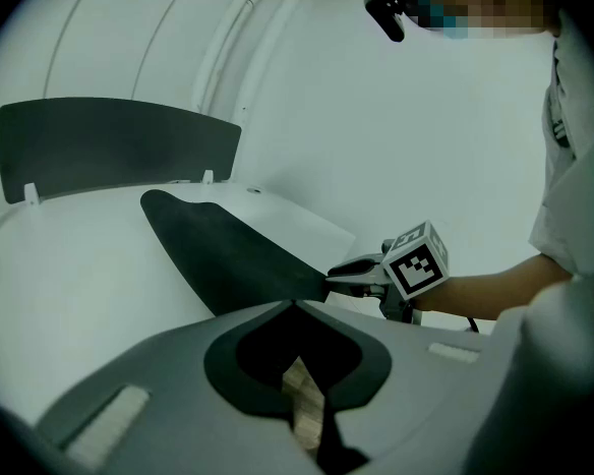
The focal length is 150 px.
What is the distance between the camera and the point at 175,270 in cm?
19.1

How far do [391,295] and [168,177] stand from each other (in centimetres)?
66.1

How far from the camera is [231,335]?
0.06 m

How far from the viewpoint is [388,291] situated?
0.638ft

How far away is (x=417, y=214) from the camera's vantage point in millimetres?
494

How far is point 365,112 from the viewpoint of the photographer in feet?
1.52

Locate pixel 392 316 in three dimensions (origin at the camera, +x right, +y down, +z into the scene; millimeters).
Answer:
(151, 127, 210)

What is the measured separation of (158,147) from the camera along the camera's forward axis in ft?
1.04

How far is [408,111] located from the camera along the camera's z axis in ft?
1.29

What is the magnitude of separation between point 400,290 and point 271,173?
2.396 ft

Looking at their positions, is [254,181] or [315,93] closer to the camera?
[315,93]

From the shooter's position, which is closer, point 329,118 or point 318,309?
point 318,309

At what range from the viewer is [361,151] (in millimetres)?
521

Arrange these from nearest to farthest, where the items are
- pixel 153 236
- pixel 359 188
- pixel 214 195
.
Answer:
pixel 153 236 → pixel 214 195 → pixel 359 188

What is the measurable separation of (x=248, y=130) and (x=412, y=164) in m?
0.73

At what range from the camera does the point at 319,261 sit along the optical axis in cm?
36.0

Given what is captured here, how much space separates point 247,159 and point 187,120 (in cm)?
39.5

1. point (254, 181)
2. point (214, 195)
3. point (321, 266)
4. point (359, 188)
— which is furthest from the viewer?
point (254, 181)

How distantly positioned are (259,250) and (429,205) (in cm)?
60.7

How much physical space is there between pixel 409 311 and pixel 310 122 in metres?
0.73

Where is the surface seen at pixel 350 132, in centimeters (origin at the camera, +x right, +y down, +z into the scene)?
(21.5, -41.1, 51.6)

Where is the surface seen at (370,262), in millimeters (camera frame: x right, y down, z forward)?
(134, 47, 265)
